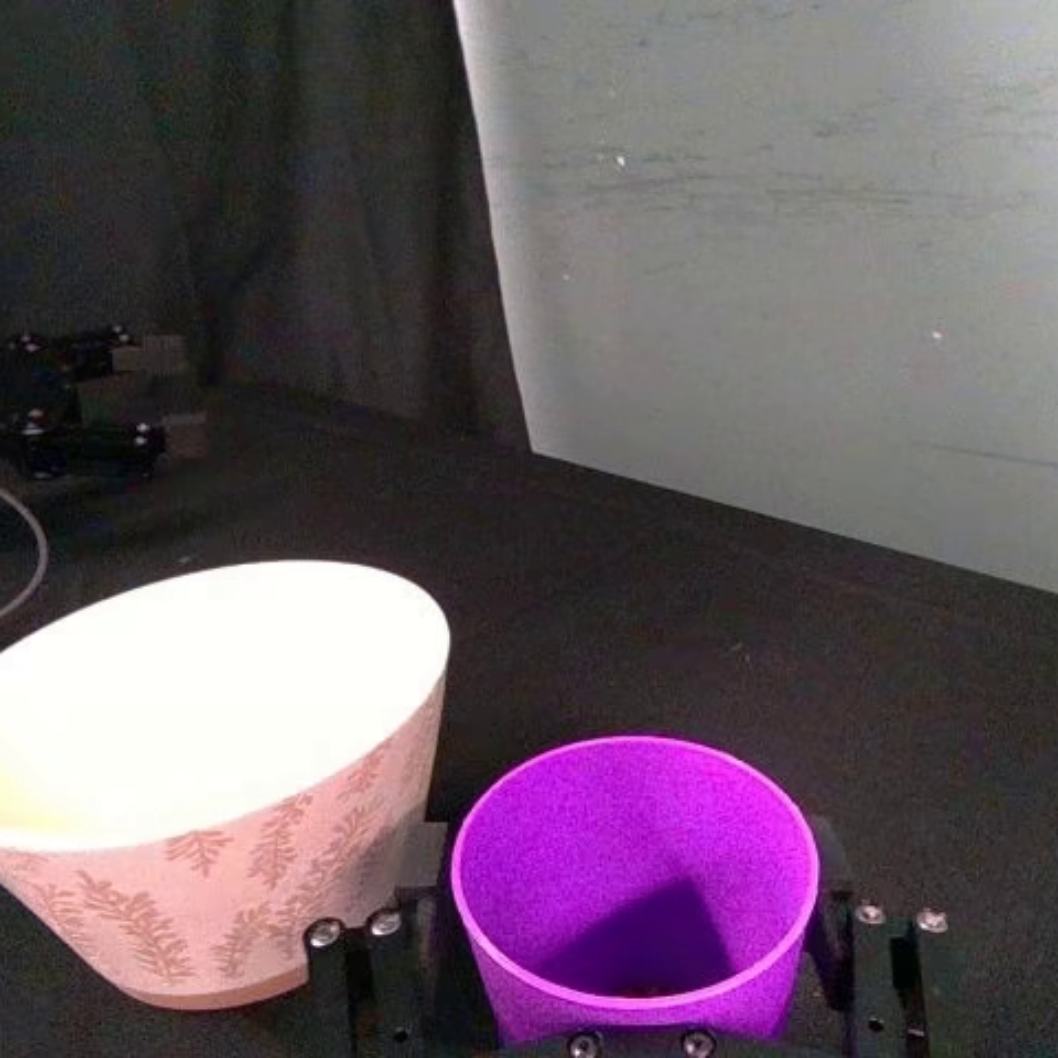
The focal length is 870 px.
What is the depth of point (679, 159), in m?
0.78
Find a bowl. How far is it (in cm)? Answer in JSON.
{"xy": [188, 847], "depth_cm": 17.4}
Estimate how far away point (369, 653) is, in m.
0.28
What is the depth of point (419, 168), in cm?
88.8
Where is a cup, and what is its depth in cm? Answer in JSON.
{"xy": [631, 884], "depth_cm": 16.6}
